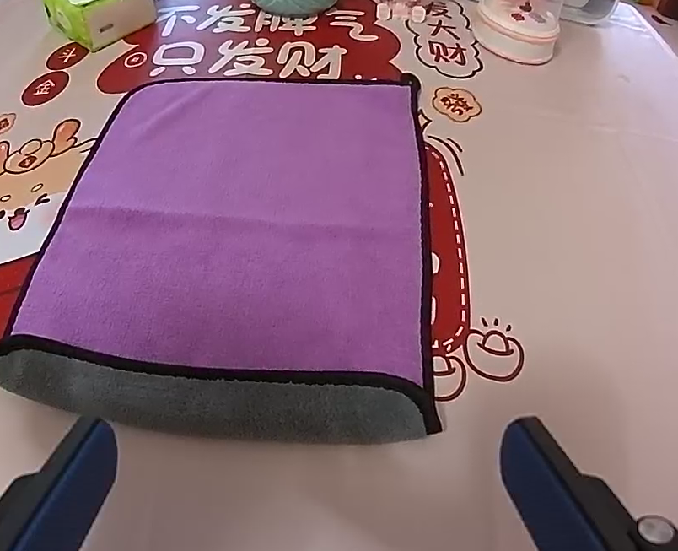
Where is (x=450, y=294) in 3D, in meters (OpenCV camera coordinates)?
(0.079, 0.013, 0.359)

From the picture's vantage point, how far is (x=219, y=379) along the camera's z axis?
0.293m

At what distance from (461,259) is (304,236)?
118mm

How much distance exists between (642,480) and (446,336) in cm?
17.4

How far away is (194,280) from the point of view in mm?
346

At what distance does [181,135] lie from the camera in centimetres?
42.9

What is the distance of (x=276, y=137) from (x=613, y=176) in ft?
1.063

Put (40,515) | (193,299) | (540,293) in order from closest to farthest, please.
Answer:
(40,515) → (193,299) → (540,293)

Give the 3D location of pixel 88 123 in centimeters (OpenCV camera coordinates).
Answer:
(-24.1, -14.9, 44.4)

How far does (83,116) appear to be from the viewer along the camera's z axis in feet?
1.477

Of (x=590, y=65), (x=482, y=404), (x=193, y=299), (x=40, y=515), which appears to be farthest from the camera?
(x=590, y=65)

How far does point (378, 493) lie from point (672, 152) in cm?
48.7

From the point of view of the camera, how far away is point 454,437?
0.300 m

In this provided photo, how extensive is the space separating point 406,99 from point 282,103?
11.8 cm

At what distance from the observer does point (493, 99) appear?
0.499 metres

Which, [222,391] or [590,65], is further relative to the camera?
[590,65]

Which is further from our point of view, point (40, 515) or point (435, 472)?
point (435, 472)

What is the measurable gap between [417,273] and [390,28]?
360 mm

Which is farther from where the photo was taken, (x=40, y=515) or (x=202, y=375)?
(x=202, y=375)

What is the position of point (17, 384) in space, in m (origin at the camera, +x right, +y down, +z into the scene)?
(-0.202, 0.069, 0.275)

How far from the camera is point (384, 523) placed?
10.58 inches

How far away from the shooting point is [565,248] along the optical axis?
39.1cm

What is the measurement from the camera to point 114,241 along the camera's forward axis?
361 millimetres
